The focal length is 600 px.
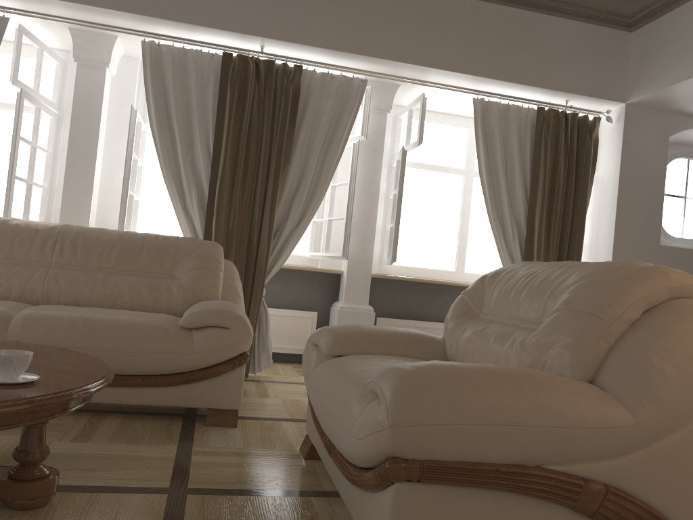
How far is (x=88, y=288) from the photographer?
10.3 ft

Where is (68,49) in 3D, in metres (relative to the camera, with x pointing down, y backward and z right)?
(-1.64, -4.68, -2.17)

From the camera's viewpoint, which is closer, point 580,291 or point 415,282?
point 580,291

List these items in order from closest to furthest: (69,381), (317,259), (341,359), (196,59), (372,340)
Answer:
1. (69,381)
2. (341,359)
3. (372,340)
4. (196,59)
5. (317,259)

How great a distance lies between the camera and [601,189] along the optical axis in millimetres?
4825

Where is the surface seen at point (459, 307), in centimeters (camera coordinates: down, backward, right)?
(19, -244, 46)

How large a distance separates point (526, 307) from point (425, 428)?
810 mm

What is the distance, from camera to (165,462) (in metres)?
2.25

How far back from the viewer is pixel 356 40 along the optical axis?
13.7 feet

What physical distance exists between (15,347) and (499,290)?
177 centimetres

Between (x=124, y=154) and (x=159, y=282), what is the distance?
1.87 meters

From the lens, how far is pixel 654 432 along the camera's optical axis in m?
1.53

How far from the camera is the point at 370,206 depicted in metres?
4.75

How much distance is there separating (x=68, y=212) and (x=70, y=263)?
3.99 feet

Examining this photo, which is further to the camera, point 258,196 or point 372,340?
point 258,196

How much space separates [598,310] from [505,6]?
343 centimetres

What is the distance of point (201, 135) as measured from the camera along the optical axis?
410cm

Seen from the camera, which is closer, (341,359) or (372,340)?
(341,359)

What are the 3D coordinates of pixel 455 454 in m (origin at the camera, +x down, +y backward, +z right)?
(0.46, -1.40, 0.26)

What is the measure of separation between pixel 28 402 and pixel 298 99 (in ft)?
10.3

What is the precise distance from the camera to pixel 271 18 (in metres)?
4.05

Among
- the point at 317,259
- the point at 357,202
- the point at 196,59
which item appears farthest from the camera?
the point at 317,259

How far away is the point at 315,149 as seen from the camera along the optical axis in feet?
14.0
